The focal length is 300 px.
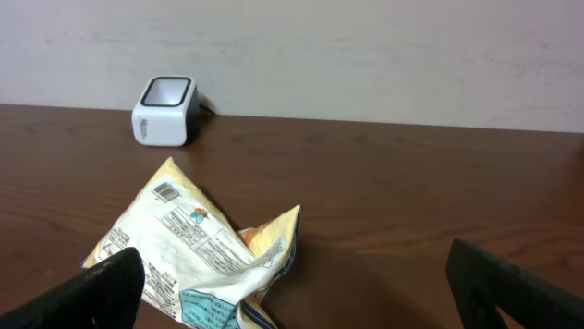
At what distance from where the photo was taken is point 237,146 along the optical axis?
0.502m

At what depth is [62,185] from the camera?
40.0 centimetres

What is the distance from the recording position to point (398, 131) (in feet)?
1.852

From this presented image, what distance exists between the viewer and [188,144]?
1.656 feet

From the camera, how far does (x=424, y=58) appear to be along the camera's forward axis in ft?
1.744

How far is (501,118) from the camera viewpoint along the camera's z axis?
1.899 ft

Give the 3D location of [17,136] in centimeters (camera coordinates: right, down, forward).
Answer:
(-48.5, -5.0, 51.7)

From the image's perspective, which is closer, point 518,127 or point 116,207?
point 116,207

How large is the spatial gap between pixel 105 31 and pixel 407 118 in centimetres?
59.6

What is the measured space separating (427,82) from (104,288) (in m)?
0.592

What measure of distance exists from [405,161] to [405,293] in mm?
247

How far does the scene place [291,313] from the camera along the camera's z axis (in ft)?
0.841

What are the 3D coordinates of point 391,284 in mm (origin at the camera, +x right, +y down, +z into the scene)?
(93, 113, 283)

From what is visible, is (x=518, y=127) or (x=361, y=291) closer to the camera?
(x=361, y=291)

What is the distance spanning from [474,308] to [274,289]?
0.215 meters

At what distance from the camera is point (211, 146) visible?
50.1 centimetres

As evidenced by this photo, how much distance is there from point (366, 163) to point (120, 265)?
41.9 cm

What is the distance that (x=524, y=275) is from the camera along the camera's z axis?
7.1 cm

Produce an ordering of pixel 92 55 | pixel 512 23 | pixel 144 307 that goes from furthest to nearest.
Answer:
pixel 92 55 > pixel 512 23 > pixel 144 307

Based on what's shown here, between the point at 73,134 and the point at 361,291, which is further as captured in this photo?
the point at 73,134

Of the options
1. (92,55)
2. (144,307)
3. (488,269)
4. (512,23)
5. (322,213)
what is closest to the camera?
(488,269)

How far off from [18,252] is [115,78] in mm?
397

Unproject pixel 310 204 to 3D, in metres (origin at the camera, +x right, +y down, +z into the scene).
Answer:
(0.024, 0.050, 0.379)
